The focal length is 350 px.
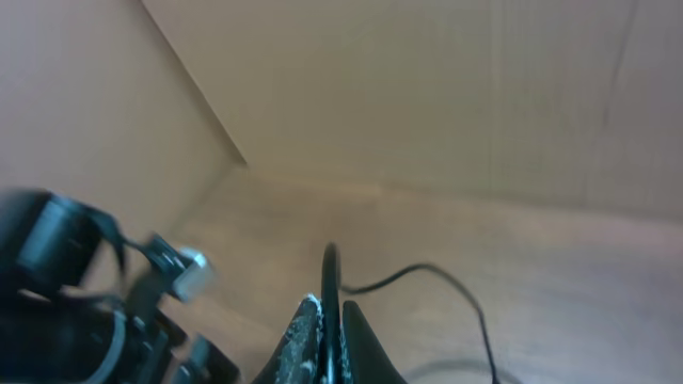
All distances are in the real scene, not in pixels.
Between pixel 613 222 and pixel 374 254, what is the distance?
15.25 inches

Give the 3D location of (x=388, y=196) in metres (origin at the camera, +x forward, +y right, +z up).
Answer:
(0.740, 0.107, -0.014)

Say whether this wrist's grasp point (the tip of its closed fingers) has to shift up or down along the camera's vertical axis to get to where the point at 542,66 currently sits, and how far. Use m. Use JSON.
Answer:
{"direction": "up", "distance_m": 0.199}

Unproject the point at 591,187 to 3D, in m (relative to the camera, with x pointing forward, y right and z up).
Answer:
(0.556, 0.409, 0.005)

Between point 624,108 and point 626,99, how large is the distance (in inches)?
0.52

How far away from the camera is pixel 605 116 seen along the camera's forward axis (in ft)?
1.53

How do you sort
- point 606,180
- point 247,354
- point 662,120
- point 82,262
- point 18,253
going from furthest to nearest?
point 247,354, point 606,180, point 662,120, point 82,262, point 18,253

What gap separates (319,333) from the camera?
7.4 cm

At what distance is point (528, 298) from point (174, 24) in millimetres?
834

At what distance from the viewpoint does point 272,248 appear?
0.76 metres

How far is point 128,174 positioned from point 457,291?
747mm

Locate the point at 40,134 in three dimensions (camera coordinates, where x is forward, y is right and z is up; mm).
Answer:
(656, -570, 106)

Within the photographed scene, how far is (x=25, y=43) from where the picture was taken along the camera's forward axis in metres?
0.62

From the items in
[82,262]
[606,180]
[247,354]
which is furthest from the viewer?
[247,354]

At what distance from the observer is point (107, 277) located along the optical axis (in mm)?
782

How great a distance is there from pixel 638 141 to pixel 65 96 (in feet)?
3.23

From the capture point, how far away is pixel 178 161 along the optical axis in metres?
0.90

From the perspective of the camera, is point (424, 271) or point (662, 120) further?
point (424, 271)

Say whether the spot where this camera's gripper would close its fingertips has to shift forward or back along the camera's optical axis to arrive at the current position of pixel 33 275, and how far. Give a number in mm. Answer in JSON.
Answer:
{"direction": "forward", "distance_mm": 135}

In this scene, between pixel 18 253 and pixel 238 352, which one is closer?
pixel 18 253

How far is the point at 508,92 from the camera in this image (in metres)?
0.50

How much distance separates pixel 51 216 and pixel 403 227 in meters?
0.54

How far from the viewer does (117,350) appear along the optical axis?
0.879 ft

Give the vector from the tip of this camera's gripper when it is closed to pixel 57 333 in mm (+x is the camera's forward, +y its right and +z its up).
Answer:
(143, -195, -64)

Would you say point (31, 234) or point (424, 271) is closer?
point (31, 234)

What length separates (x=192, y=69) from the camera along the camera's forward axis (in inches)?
31.94

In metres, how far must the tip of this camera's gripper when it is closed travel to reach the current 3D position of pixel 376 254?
0.57
